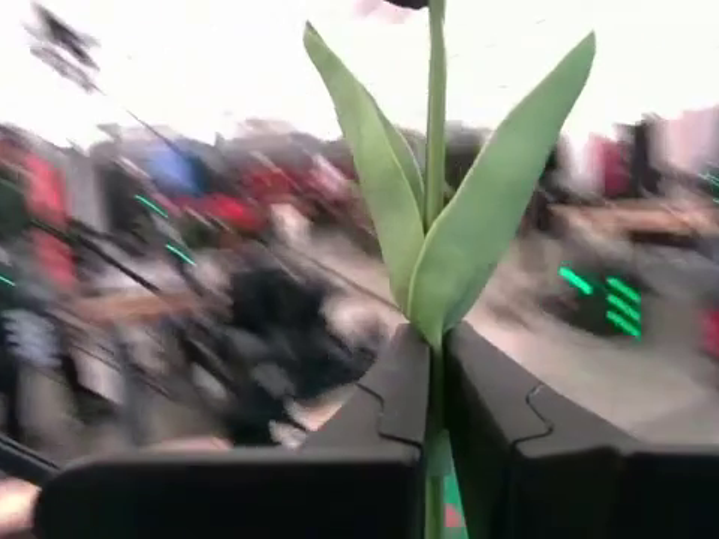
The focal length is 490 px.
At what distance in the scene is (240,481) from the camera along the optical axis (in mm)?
34

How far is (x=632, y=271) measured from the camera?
343.0 centimetres

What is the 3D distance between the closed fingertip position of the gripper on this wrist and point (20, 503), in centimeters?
72.7

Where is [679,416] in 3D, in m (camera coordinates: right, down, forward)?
(1.656, 0.764, 2.458)

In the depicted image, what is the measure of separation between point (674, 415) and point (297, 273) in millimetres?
2718

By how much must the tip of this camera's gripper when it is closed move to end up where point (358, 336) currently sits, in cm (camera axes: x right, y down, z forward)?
(-1.5, 5.0, 39.4)

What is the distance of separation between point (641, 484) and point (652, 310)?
13.292 ft

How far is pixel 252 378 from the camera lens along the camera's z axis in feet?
1.668

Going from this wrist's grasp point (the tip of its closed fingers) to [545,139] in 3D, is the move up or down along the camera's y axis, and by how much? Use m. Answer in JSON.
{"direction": "up", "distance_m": 0.046}

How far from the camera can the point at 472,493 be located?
7.6 centimetres

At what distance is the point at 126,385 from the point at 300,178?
214.1 centimetres

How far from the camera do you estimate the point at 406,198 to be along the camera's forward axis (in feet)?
0.380

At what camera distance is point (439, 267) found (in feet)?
0.344

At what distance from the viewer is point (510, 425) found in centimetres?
6.4

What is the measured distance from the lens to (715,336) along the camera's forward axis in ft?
9.958

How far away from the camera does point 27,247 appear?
2054mm

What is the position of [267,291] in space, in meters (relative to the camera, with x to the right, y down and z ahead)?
(-0.093, 0.022, 0.500)

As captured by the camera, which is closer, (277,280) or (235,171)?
(277,280)

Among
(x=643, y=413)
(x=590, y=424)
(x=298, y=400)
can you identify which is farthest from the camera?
(x=643, y=413)

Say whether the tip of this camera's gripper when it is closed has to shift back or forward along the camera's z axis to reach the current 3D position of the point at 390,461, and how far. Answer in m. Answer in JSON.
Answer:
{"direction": "back", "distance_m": 0.074}

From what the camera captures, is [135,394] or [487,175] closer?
[487,175]

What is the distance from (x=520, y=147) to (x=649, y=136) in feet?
12.653

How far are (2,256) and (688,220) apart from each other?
3.923 metres

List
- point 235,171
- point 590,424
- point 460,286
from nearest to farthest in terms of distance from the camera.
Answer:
point 590,424 < point 460,286 < point 235,171

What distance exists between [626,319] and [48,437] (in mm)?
3516

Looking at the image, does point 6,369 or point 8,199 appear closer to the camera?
point 6,369

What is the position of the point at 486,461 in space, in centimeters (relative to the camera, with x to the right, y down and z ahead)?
(1.8, 2.8, 7.0)
